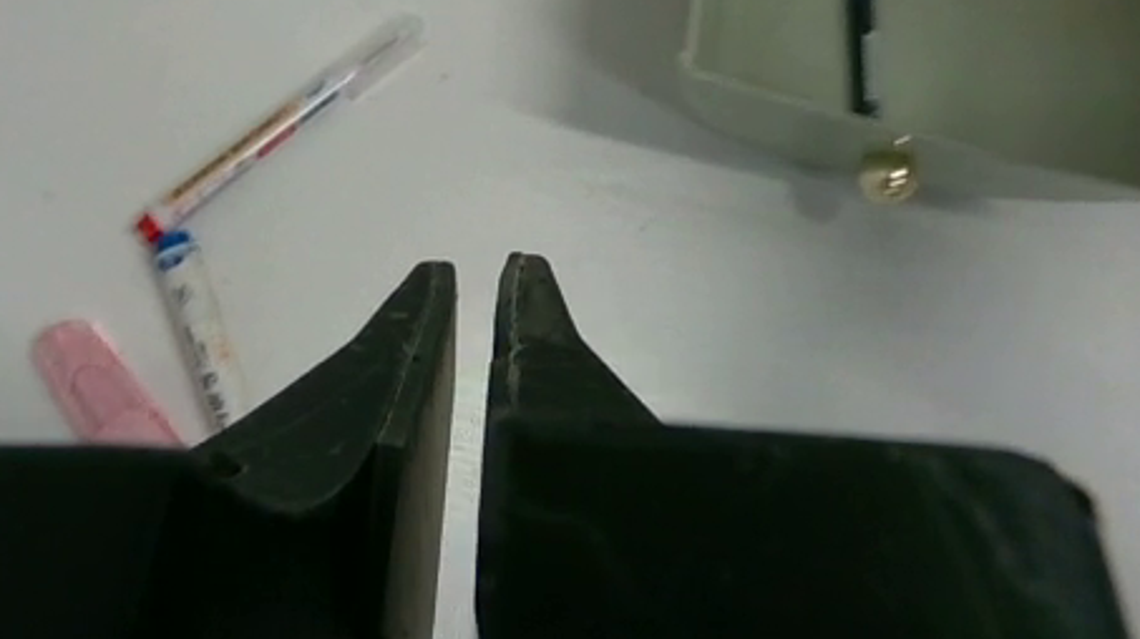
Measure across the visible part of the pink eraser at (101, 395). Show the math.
Actual size ≈ 2.4 cm
Edges: (69, 420), (131, 373)
Size in pixels = √((131 - 69)² + (420 - 373)²) = 78 px
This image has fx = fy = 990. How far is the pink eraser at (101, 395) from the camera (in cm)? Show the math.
Depth = focal length · actual size / size in pixels = 990 · 2.4 / 78 = 30.5 cm
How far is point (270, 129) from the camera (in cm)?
36.5
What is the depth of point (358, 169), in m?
0.376
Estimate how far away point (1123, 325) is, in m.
0.440
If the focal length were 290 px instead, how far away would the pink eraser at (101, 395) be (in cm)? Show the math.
Depth = focal length · actual size / size in pixels = 290 · 2.4 / 78 = 8.9 cm
